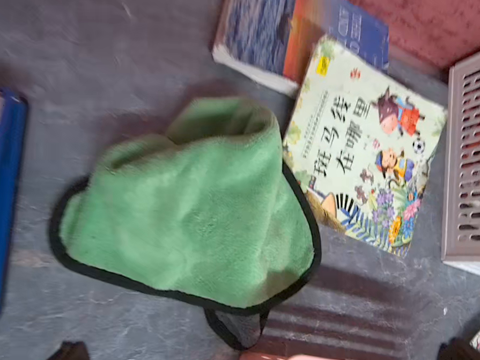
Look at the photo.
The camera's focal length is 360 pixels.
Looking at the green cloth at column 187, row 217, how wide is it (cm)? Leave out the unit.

15.4

